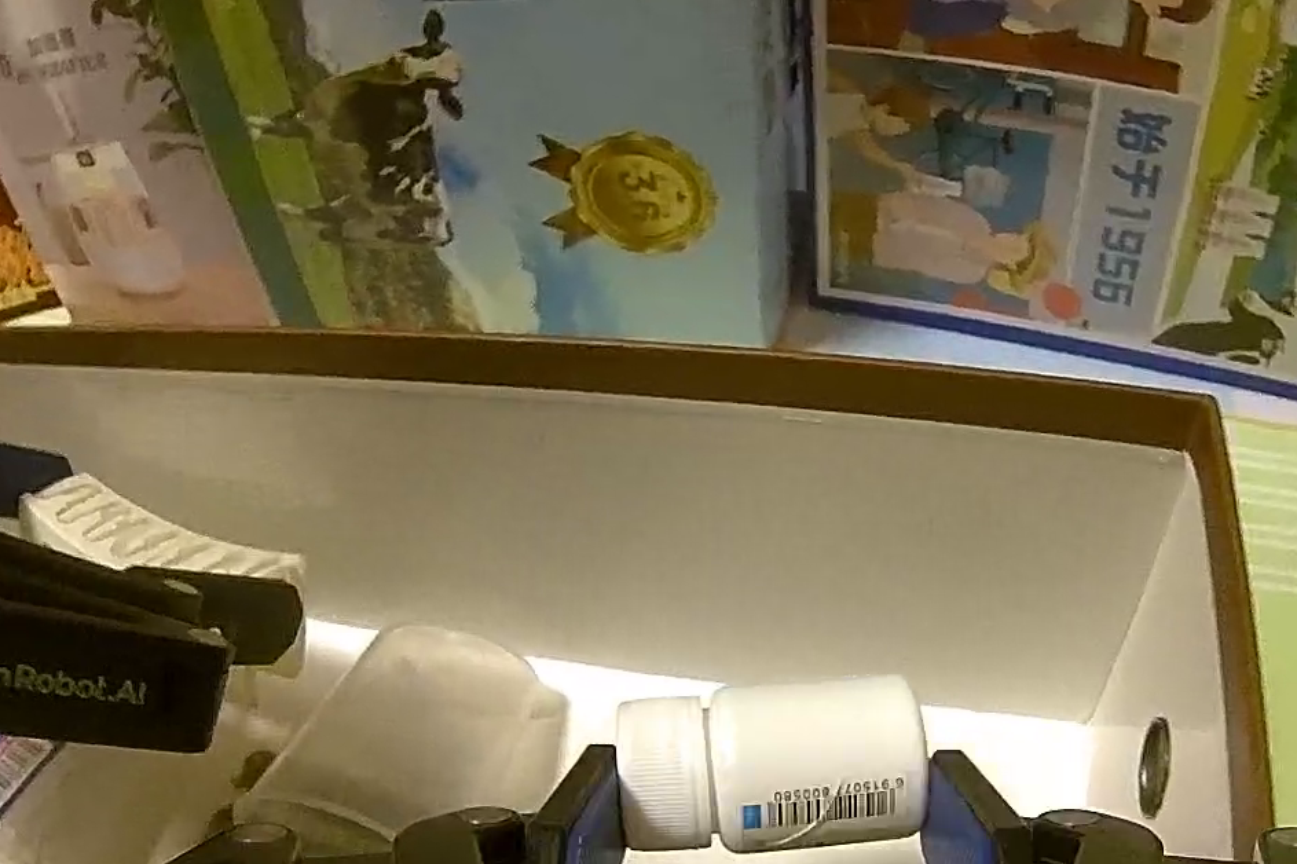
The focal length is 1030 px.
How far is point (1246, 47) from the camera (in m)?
0.254
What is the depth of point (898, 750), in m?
0.135
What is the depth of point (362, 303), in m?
0.361
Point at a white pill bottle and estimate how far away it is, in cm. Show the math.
Pixel: (827, 762)
Edges: (766, 686), (779, 849)
Size in the image = √((779 − 766)² + (849 − 686)²) = 164 px
Real size ≈ 2.2 cm
Distance from the camera = focal length × real size ÷ size in the image = 1030 × 2.2 ÷ 164 = 13.8 cm
